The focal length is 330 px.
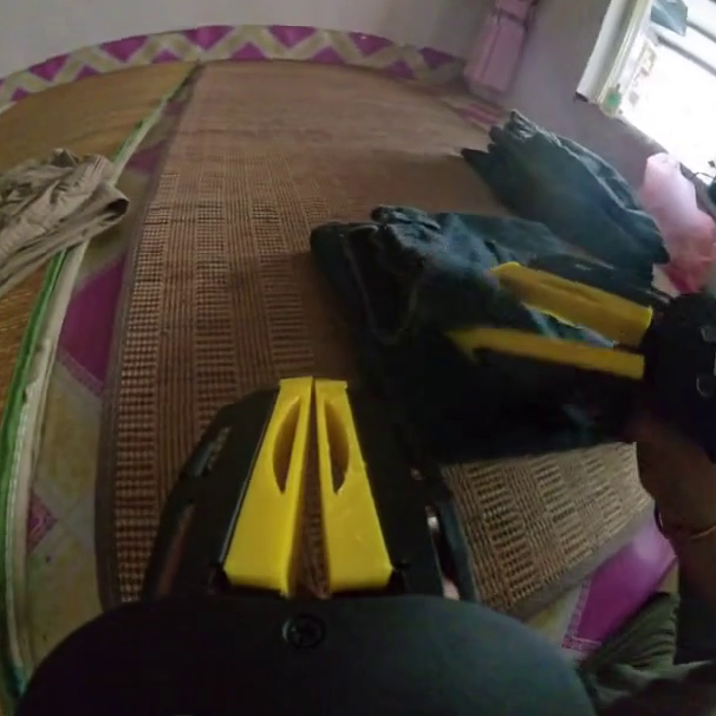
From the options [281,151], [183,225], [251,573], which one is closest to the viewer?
[251,573]

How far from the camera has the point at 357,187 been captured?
1.496 feet

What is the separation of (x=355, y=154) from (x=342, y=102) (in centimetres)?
39.9

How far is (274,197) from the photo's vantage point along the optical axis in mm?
396

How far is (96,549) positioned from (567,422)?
39.0 centimetres

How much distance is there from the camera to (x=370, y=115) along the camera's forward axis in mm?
717

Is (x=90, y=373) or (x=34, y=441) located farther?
(x=90, y=373)

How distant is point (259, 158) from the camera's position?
1.507ft

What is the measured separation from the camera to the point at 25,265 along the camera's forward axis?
9.01 inches

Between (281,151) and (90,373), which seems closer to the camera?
(90,373)

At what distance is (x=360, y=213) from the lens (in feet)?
1.360

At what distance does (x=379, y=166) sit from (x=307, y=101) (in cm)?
41.9

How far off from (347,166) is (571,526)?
55.6 cm

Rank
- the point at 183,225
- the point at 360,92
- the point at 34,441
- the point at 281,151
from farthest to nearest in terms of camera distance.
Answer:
the point at 360,92 > the point at 281,151 > the point at 183,225 > the point at 34,441

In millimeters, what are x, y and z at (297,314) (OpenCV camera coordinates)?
(-54, -39, 296)

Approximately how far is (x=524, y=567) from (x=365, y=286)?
0.256 meters

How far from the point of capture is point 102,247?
299mm

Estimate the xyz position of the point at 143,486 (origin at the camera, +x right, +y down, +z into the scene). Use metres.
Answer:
(-0.141, 0.085, 0.182)

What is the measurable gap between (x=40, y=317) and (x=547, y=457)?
48.2 cm

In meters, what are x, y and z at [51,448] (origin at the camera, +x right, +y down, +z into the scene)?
(-0.238, 0.069, 0.184)

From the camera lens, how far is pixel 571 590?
208 millimetres

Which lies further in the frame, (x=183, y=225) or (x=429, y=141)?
(x=429, y=141)

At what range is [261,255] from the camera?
329mm
